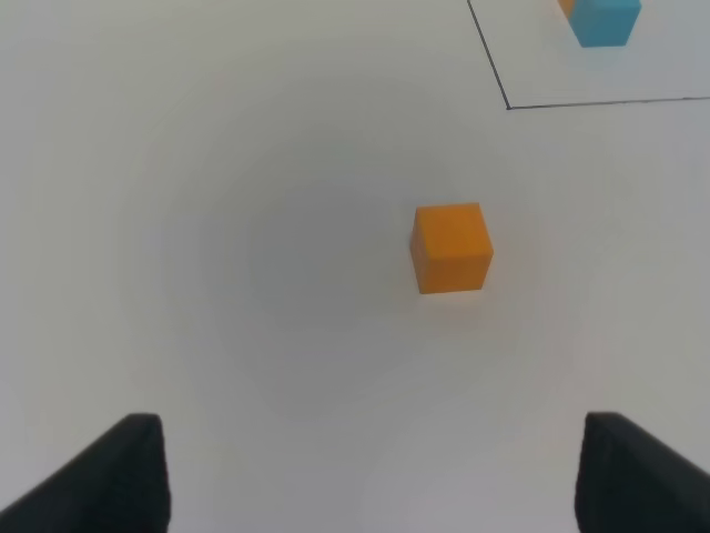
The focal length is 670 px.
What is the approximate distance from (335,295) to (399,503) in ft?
0.417

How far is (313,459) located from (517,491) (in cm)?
10.5

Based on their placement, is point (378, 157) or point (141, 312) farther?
point (378, 157)

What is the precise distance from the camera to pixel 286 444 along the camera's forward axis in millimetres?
354

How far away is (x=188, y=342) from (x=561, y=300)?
22.4 cm

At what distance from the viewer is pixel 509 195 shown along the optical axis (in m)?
0.462

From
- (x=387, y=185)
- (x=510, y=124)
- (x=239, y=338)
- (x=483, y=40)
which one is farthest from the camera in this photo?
(x=483, y=40)

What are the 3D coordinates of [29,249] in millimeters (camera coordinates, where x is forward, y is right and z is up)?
(424, -202, 8)

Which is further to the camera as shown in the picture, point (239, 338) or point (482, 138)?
point (482, 138)

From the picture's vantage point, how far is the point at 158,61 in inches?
20.99

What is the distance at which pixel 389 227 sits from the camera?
1.450 feet

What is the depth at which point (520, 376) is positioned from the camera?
14.98 inches

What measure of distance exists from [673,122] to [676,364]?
0.213 m

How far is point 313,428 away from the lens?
14.15 inches

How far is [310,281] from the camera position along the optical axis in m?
0.415

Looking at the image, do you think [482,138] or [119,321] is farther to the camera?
[482,138]

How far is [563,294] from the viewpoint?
414 mm

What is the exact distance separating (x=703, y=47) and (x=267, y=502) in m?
0.507

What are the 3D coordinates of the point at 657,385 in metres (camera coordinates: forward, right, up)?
(0.380, 0.169, -0.069)

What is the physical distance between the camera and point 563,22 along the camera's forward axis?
58.6cm

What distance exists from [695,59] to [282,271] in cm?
39.4

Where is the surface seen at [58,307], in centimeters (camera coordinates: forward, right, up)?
(40.0, -17.3, -2.6)

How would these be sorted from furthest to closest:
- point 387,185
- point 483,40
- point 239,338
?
point 483,40, point 387,185, point 239,338
